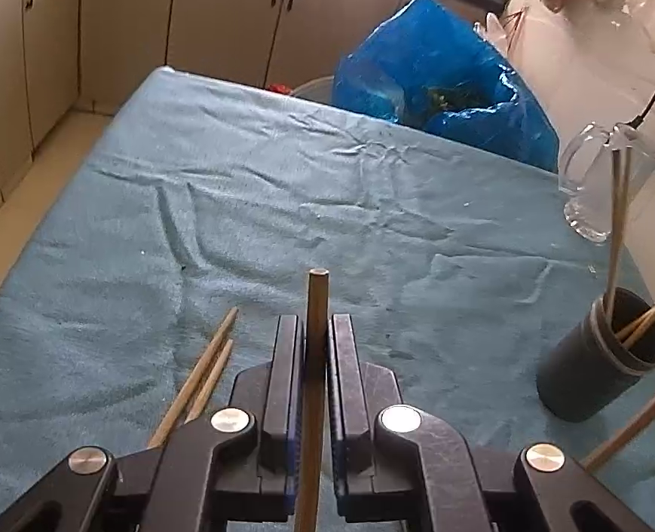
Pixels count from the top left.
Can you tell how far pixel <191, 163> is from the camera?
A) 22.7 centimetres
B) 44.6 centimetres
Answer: B
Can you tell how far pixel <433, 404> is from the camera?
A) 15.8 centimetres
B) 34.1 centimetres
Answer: B
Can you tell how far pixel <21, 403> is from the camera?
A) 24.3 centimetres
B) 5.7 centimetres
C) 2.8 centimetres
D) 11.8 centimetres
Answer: A
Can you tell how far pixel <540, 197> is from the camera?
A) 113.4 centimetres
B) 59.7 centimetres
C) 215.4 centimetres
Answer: B
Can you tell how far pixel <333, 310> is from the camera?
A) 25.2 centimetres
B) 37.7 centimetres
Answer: B
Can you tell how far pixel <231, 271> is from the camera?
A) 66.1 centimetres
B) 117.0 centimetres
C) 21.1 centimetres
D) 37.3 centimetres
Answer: D
